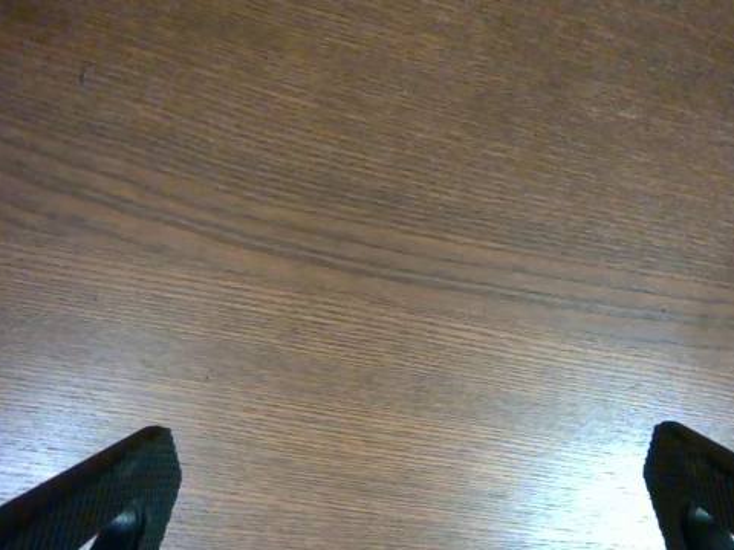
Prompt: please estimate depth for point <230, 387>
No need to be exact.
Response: It's about 21 cm away.

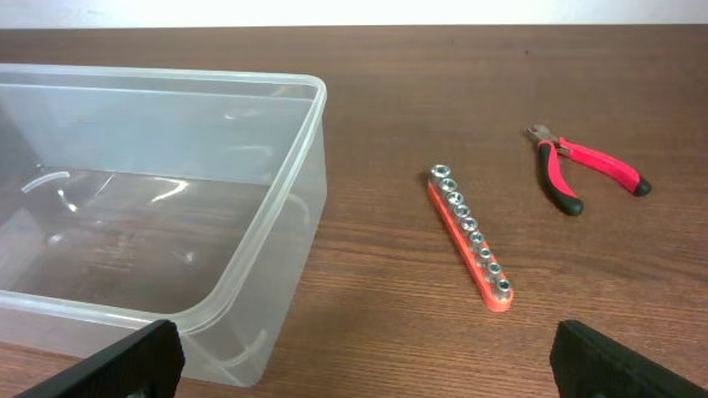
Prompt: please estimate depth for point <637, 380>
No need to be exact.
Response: It's about 6 cm away.

